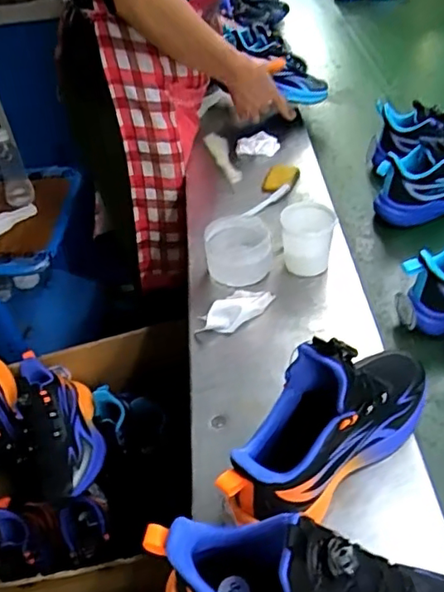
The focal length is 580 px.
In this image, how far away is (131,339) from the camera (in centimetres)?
100.3

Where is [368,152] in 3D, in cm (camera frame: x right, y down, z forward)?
(26.1, -25.5, 103.7)

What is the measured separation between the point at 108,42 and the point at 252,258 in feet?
1.391

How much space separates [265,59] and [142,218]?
364 millimetres

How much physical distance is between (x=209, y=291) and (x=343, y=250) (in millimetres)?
195

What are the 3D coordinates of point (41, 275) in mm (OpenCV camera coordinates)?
(-492, -55, 1573)

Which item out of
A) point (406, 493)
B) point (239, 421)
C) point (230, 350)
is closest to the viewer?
point (406, 493)

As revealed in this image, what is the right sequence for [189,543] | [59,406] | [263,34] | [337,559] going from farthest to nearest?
[263,34]
[59,406]
[189,543]
[337,559]

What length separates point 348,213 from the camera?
94.2cm

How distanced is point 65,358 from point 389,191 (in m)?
0.607

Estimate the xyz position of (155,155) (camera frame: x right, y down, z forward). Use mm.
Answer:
(-117, -246, 1021)

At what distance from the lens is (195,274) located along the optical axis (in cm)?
83.5

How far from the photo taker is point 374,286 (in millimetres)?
807

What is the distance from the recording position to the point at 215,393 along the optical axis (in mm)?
676

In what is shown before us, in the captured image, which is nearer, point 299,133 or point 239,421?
point 239,421

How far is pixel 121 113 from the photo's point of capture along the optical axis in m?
0.987

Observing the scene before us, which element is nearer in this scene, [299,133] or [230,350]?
[230,350]

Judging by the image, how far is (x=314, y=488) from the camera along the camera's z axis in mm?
501

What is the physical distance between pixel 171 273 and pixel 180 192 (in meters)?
0.195

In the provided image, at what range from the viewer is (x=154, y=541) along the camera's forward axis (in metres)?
0.421

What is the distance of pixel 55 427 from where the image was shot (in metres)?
0.868

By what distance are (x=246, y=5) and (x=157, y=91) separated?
0.676 m

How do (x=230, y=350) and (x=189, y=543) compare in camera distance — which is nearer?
(x=189, y=543)
